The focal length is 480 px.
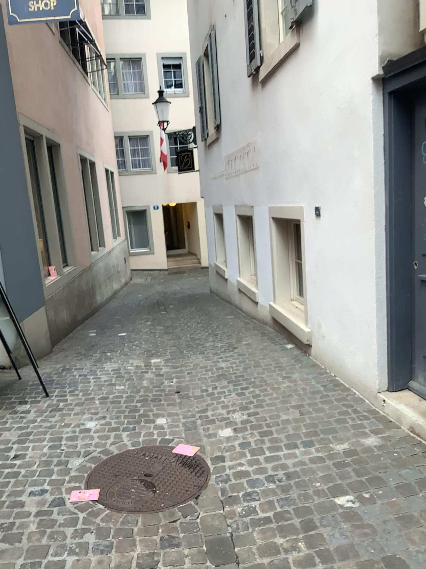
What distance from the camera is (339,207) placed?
359cm

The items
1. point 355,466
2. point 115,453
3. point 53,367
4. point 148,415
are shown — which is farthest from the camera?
point 53,367

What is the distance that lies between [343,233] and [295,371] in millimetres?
1340

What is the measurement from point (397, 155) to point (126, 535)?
8.64 feet

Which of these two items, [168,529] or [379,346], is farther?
[379,346]

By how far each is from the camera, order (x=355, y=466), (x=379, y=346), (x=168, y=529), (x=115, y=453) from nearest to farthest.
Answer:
(x=168, y=529) → (x=355, y=466) → (x=115, y=453) → (x=379, y=346)

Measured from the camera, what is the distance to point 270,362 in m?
4.54

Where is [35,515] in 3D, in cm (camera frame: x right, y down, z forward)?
(-88, 118, 237)

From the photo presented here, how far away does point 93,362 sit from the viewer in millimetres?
4930

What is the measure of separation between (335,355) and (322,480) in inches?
60.6

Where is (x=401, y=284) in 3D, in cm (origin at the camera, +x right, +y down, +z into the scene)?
(124, 4, 312)

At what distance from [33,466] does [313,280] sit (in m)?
2.72

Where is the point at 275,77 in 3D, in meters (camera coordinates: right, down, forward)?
(0.66, -2.08, 4.94)

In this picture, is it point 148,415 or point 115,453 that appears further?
point 148,415

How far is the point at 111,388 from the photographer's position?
4121 millimetres

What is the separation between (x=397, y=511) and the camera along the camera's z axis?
2219mm

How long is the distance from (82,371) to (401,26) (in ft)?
12.6

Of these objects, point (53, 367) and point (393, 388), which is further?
point (53, 367)

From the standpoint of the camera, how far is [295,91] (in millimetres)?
4336

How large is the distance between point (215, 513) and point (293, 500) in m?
0.40

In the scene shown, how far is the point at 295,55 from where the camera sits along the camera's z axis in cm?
425

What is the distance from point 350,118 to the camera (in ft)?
10.6

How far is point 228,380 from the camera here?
4.18 m
